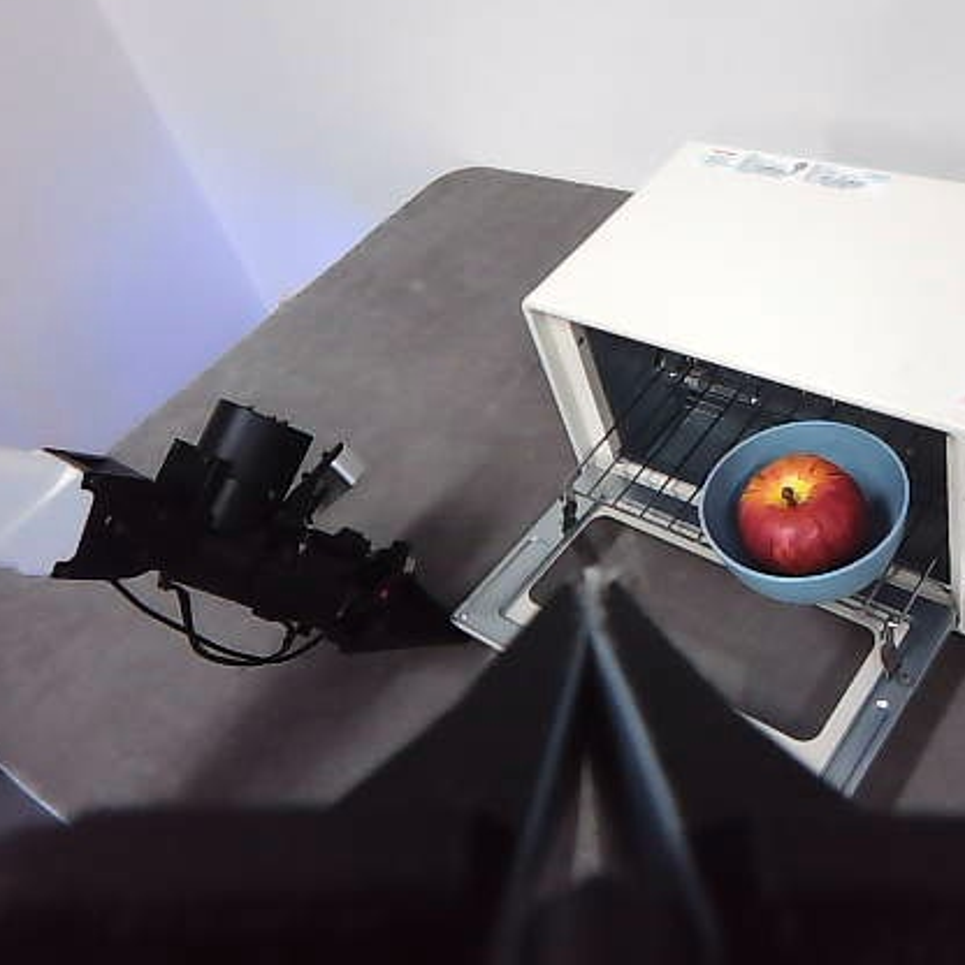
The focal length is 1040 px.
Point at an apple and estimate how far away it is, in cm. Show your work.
Location: (799, 511)
Edge pixels: (736, 513), (866, 513)
Span in the image = 866 - 736 = 130 px
Real span ≈ 7.2 cm
Distance from the camera = focal length × real span / span in the image = 1040 × 7.2 / 130 = 57.6 cm
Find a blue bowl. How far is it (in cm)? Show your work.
Location: (845, 444)
Edge pixels: (701, 511), (905, 511)
Span in the image = 905 - 701 = 204 px
Real span ≈ 11.6 cm
Distance from the camera = focal length × real span / span in the image = 1040 × 11.6 / 204 = 59.1 cm
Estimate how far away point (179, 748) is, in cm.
73.3
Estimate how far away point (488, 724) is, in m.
0.091
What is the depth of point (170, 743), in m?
0.738
